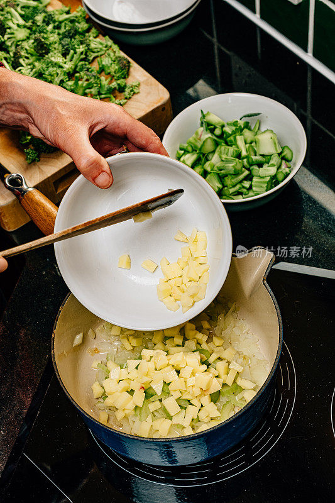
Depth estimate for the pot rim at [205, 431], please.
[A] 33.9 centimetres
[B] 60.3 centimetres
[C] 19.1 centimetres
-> B
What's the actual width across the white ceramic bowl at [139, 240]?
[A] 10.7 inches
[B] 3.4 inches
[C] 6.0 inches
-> C
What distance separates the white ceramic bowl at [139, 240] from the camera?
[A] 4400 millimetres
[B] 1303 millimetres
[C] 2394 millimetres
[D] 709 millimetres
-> D
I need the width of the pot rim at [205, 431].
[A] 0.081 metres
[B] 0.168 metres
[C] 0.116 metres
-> B
